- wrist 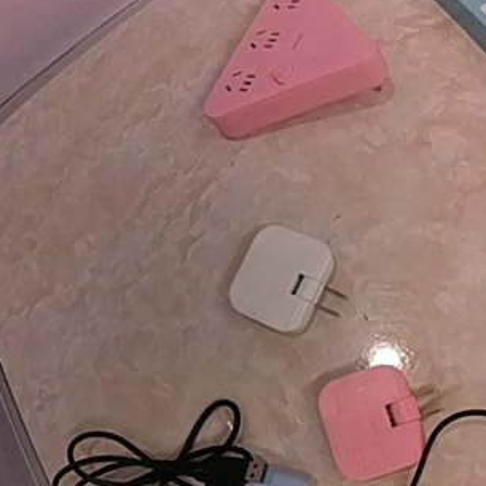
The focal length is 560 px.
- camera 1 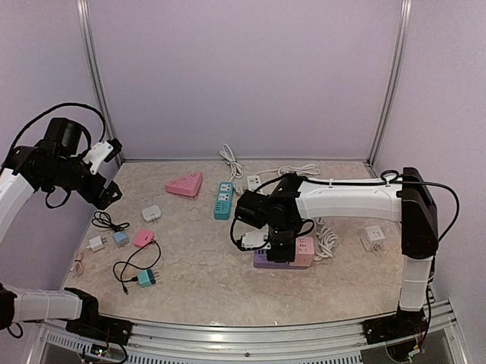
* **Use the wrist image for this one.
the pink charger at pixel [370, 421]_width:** 0.058 metres.
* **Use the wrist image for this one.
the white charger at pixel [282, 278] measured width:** 0.060 metres.
